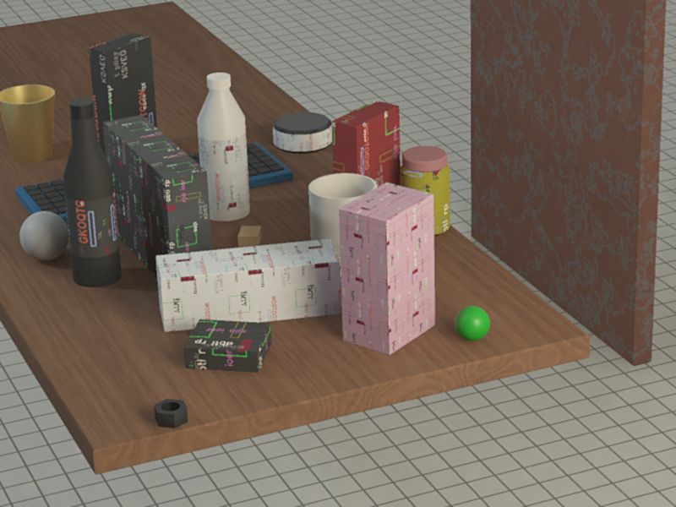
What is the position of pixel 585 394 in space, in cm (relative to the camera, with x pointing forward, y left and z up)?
(374.7, -48.0, -27.3)

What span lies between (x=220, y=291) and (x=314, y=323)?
116mm

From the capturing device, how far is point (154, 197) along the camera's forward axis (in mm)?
2330

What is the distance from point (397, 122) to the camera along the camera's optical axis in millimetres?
2462

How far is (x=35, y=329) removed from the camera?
2.27m

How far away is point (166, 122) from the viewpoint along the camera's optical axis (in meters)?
2.89

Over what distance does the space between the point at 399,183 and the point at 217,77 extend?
0.27 meters

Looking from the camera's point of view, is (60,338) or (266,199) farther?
(266,199)

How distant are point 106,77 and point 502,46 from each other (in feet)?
5.21

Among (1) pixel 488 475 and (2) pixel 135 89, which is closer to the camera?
(2) pixel 135 89

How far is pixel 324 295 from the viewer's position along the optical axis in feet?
7.43

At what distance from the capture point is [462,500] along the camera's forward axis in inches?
134.12

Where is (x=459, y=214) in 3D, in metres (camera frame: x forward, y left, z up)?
(4.570, -0.287, 0.093)

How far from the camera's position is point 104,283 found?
2.37 meters

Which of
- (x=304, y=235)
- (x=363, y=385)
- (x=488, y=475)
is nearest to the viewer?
(x=363, y=385)

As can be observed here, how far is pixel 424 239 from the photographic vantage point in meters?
2.18

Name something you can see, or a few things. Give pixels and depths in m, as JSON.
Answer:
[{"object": "box", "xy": [122, 80], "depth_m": 2.703}, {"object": "bottle", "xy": [90, 203], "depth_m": 2.322}]

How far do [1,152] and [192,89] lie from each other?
1.187ft
